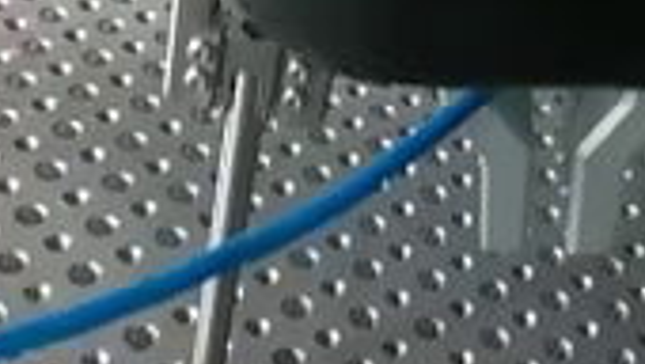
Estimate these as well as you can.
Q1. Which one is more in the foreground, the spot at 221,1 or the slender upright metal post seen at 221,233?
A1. Going with the spot at 221,1.

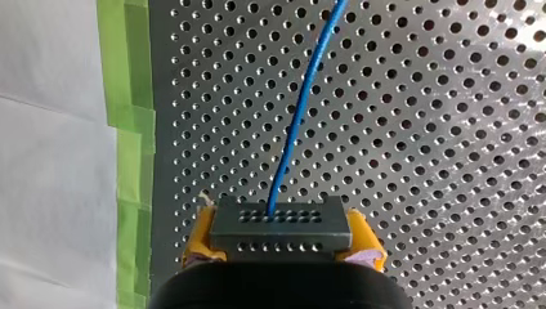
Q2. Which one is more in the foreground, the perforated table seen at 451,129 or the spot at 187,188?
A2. Going with the perforated table seen at 451,129.

